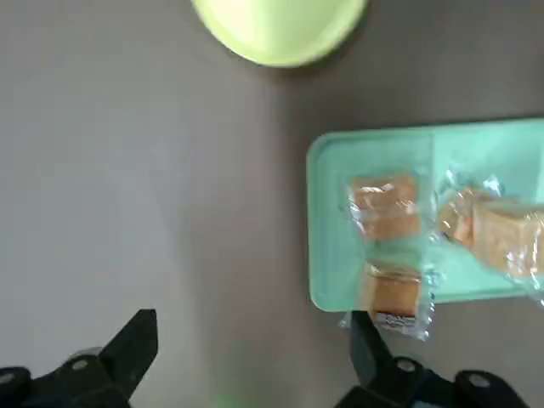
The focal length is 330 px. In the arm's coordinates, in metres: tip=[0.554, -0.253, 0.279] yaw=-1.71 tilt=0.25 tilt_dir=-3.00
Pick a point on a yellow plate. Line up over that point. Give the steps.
Yellow plate: at (274, 33)
Going straight down, the gripper lands at: (255, 170)
Offset right in the image ≈ 0.025 m
Offset up in the image ≈ 0.154 m
Image right, in the arm's axes = (cos(yaw), sin(yaw)) = (cos(-1.71), sin(-1.71)) = (-0.139, -0.990)
Image up, in the arm's axes = (-sin(yaw), cos(yaw)) = (0.990, -0.139)
Move = offset right * image right + offset up * image up = 0.025 * (-0.139, -0.990) + 0.154 * (0.990, -0.139) = (0.149, -0.046) m
Goal = tip + move = (0.554, -0.253) + (0.149, -0.046) = (0.703, -0.299) m
Distance to move = sqrt(0.149^2 + (-0.046)^2) = 0.156 m
Lined up before moving (within 0.02 m)? 0.156 >= 0.02, so no
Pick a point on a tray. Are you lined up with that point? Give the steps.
Tray: at (505, 148)
Going straight down, the gripper lands at: (255, 170)
Offset right in the image ≈ 0.322 m
Offset up in the image ≈ 0.025 m
Image right, in the arm's axes = (cos(yaw), sin(yaw)) = (cos(-1.71), sin(-1.71)) = (-0.139, -0.990)
Image up, in the arm's axes = (-sin(yaw), cos(yaw)) = (0.990, -0.139)
Move = offset right * image right + offset up * image up = 0.322 * (-0.139, -0.990) + 0.025 * (0.990, -0.139) = (-0.020, -0.322) m
Goal = tip + move = (0.554, -0.253) + (-0.020, -0.322) = (0.534, -0.575) m
Distance to move = sqrt((-0.020)^2 + (-0.322)^2) = 0.323 m
Lined up (within 0.02 m)? 0.323 >= 0.02, so no
